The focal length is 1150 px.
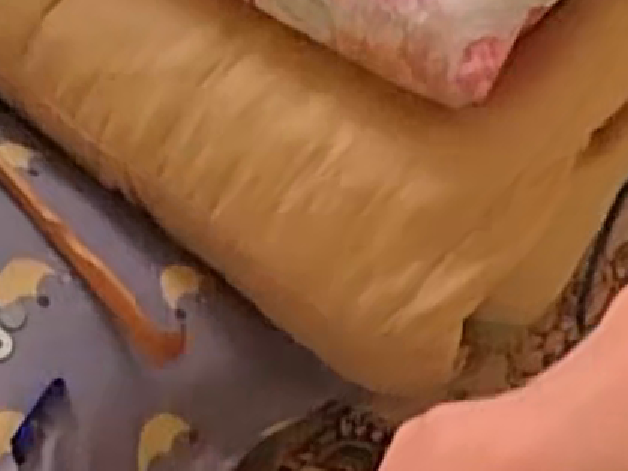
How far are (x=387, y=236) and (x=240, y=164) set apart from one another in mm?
117

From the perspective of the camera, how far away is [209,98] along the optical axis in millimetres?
827

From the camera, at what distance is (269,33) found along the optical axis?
82.2 cm

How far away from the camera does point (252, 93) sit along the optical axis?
2.684 ft

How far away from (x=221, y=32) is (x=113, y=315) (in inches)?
8.54

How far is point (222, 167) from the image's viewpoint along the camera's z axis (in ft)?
2.71

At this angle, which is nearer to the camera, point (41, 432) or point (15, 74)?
point (41, 432)

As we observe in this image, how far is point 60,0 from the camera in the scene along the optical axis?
0.84 m

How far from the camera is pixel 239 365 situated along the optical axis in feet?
2.79

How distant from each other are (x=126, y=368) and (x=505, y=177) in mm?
295

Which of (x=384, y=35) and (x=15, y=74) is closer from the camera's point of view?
(x=384, y=35)

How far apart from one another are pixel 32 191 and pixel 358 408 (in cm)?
30.6

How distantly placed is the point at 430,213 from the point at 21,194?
1.010 ft

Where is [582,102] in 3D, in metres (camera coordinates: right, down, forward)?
(0.186, -0.092, 0.820)

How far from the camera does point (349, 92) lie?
0.81 metres

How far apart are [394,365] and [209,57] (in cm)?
25.6

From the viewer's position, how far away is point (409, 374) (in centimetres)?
82.7

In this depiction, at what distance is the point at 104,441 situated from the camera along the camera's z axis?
2.629 feet

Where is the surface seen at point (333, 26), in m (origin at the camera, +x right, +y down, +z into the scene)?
(0.013, -0.143, 0.798)

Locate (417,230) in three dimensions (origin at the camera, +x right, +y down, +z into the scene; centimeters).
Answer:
(7.0, -0.3, 79.5)
